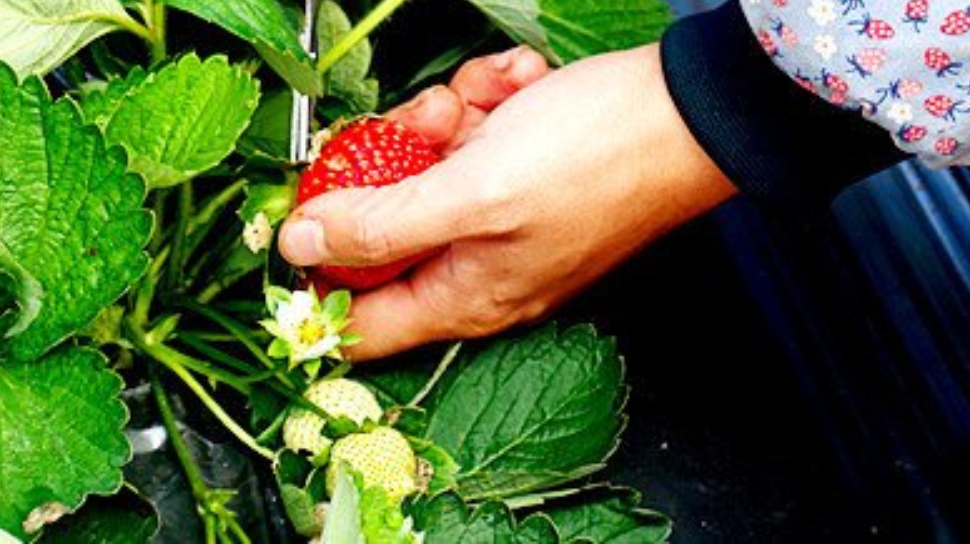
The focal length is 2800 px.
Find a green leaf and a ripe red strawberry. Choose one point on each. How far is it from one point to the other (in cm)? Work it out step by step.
Green leaf: pixel (28, 191), depth ≈ 82.2 cm
Ripe red strawberry: pixel (364, 169), depth ≈ 90.1 cm
Gap across the image ≈ 9.3 cm
Depth gap = 90.1 - 82.2 = 7.9 cm
Straight-line distance = √(gap across the image² + depth gap²) = √(9.3² + 7.9²) = 12.2 cm
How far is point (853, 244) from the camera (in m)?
1.105
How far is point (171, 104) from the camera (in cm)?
85.3
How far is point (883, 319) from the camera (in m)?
1.084
